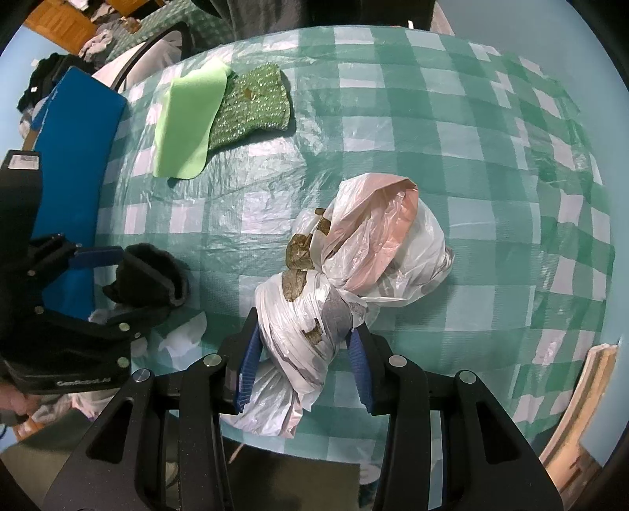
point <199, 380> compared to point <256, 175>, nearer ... Point <199, 380>
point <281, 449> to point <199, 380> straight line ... 6 in
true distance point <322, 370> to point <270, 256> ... 3 in
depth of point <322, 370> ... 4 in
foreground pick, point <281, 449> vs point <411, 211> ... Point <411, 211>
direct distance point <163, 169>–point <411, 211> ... 7 in
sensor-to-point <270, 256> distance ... 6 in
